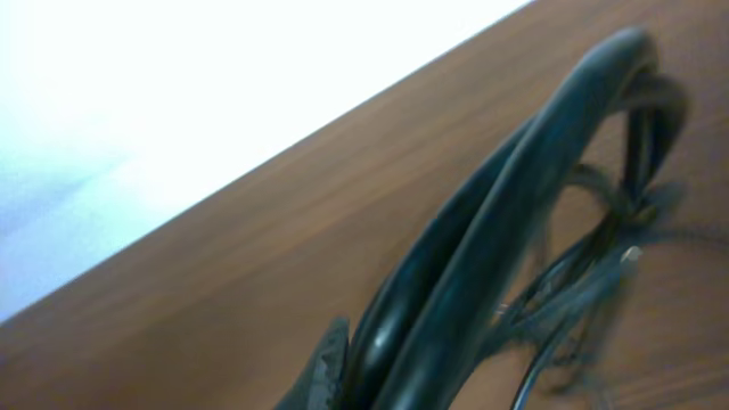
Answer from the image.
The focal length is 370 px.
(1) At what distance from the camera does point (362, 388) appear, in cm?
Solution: about 6.2 centimeters
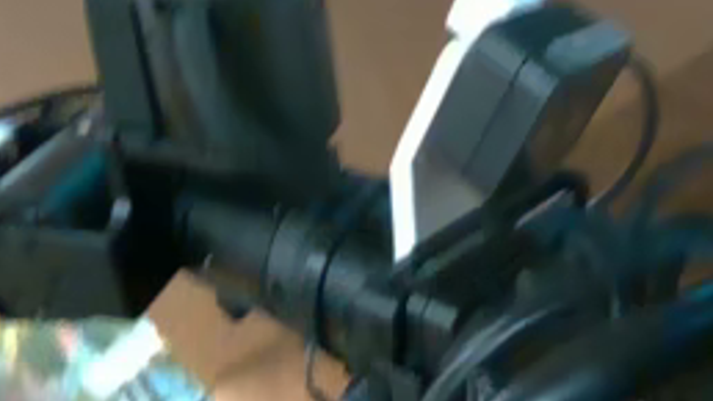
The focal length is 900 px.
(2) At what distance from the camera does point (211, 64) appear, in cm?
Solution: about 25.3 centimeters
